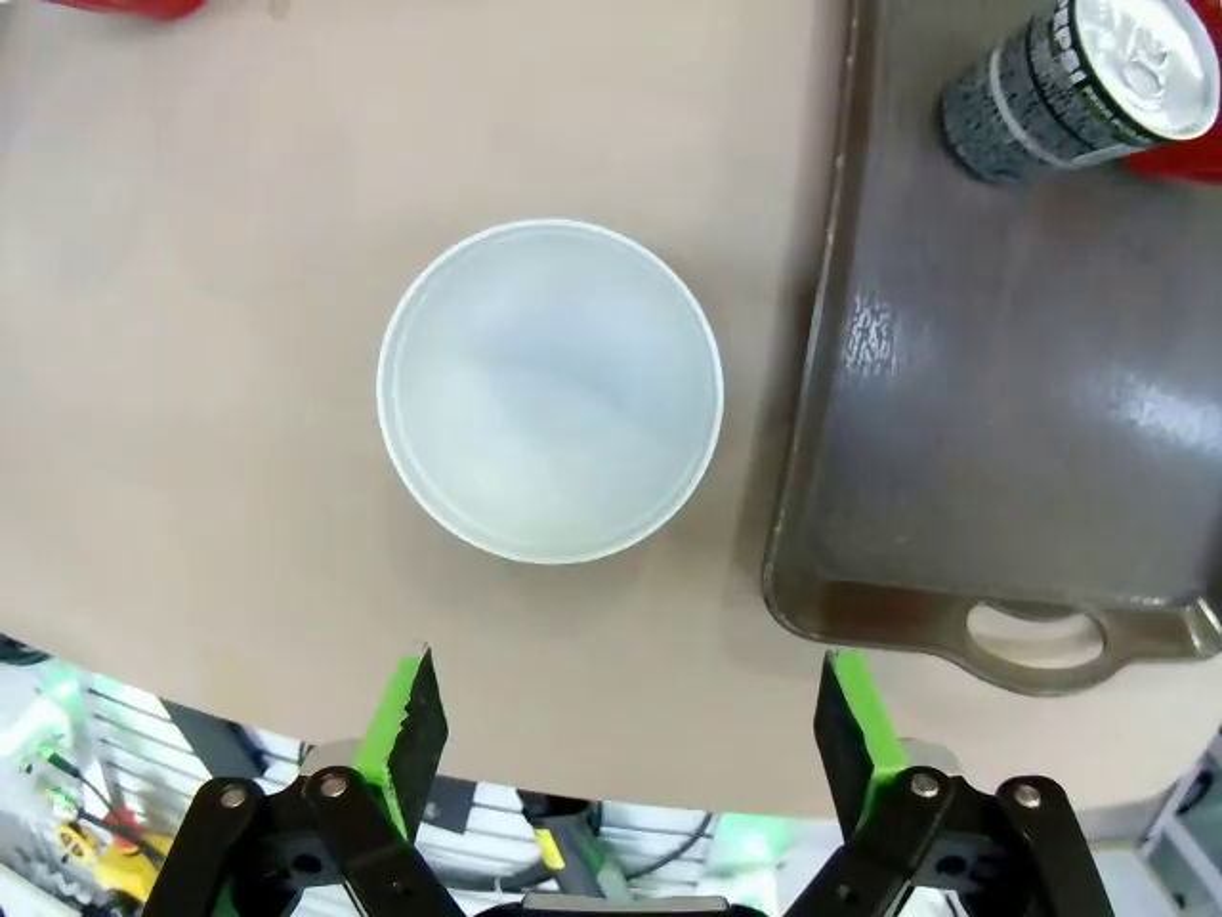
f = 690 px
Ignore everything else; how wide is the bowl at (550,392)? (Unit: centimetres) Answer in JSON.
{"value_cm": 11.3}

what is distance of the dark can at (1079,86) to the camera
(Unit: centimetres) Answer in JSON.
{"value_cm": 13.4}

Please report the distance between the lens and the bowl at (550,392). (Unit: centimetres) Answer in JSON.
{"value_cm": 26.3}

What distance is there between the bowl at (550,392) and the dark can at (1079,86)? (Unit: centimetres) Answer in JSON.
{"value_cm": 20.9}

